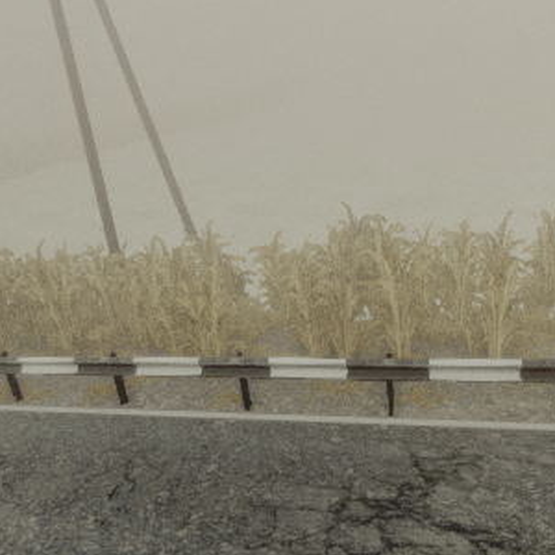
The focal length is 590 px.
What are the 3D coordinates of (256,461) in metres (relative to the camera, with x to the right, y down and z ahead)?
(-0.27, 2.22, 6.90)

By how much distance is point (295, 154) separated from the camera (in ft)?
105

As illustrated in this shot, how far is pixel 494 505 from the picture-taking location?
5.80 metres

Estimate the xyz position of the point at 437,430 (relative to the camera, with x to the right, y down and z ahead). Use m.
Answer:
(1.91, 1.87, 7.17)

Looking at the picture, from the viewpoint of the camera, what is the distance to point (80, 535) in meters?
5.94

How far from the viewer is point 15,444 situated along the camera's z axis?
7834mm

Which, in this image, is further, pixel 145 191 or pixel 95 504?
pixel 145 191

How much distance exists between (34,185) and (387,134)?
21.1 meters

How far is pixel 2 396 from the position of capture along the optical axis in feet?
31.6

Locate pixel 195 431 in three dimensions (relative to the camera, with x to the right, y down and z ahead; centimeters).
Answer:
(-112, 208, 769)

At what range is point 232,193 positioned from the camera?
25.6m

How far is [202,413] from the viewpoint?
8.16 metres

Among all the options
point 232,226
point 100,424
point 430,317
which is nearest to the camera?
point 100,424

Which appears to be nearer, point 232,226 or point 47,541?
point 47,541

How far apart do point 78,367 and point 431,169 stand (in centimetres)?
1928

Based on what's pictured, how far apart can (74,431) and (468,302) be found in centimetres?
654

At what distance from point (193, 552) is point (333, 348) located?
4.82 m

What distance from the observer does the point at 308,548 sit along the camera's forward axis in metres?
5.47

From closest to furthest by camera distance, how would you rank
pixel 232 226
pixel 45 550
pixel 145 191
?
pixel 45 550 < pixel 232 226 < pixel 145 191

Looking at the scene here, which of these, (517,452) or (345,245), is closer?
(517,452)
